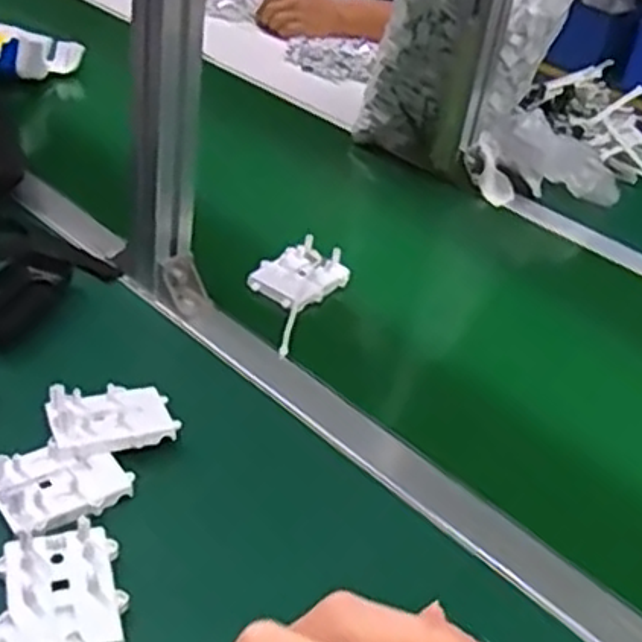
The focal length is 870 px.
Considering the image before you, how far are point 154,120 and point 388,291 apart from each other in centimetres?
54.8

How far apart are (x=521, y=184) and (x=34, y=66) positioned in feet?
1.991

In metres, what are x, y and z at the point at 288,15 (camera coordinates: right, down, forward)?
(-0.050, -0.471, 1.328)

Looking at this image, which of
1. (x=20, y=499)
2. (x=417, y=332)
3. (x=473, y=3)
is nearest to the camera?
(x=20, y=499)

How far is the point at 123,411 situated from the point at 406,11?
0.604m

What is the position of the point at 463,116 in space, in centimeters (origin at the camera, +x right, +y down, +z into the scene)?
(16.2, -23.3, 98.6)

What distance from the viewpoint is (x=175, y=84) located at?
659 mm

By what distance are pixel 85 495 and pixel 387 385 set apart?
66.0 cm

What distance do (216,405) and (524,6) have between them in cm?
60.0

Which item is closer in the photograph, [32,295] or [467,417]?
[32,295]

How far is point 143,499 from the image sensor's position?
576 millimetres

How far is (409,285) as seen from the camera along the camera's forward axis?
1118mm

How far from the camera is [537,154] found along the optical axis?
0.988m

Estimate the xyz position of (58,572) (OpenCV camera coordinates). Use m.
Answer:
(-0.155, 0.148, 0.515)

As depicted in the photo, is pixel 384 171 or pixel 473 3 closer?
pixel 473 3

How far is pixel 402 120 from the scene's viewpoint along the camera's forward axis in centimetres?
104.4

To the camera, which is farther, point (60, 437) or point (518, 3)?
point (518, 3)

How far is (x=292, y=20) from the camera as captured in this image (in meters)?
1.329

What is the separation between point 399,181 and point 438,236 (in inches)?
3.66

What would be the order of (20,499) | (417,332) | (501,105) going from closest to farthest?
(20,499)
(501,105)
(417,332)

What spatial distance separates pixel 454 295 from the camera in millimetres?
1111

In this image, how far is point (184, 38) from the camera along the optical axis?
0.641 m

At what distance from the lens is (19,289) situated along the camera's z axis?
29.02 inches
